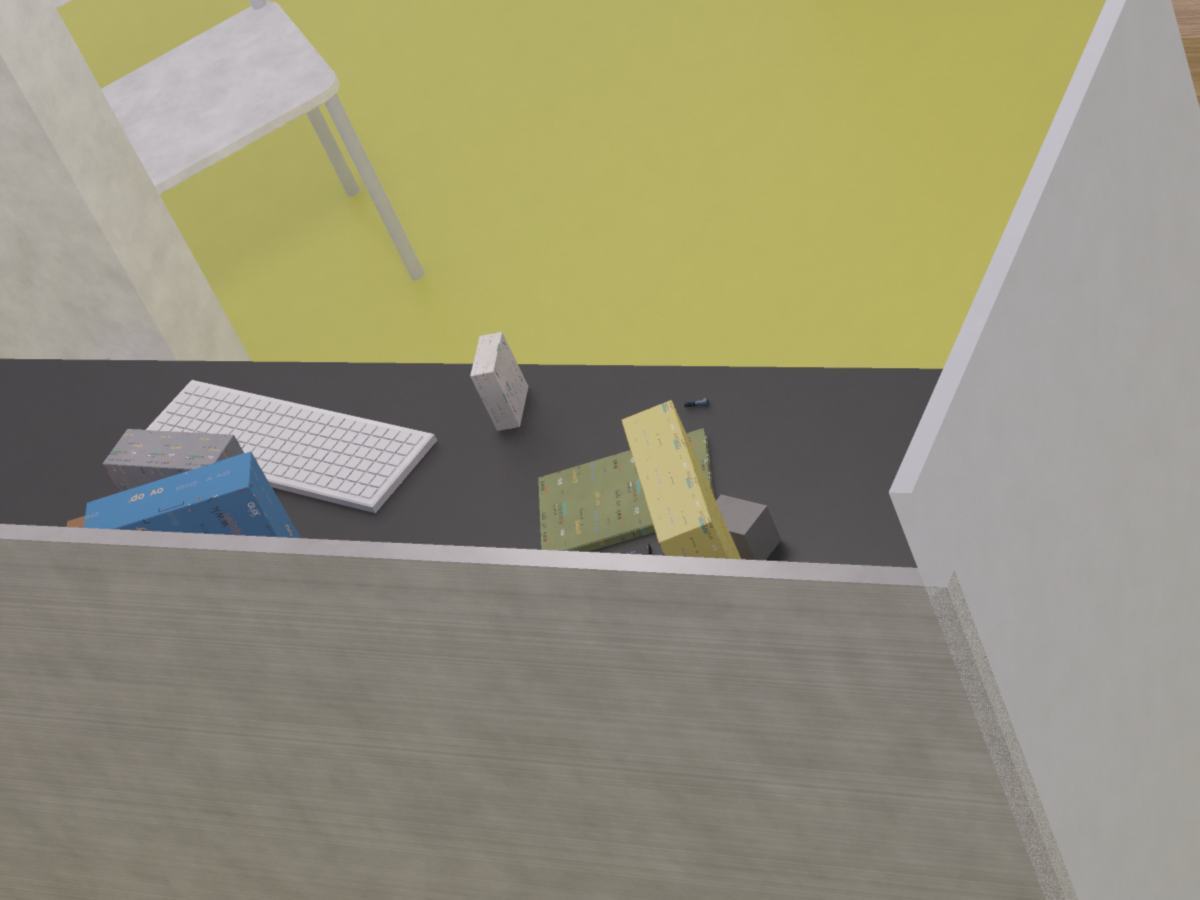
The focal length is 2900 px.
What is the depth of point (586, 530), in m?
3.317
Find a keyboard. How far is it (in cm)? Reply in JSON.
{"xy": [304, 443], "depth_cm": 361.9}
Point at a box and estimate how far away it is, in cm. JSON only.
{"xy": [499, 381], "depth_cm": 348.0}
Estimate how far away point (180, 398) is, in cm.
378.5
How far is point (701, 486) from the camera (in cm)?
288.8
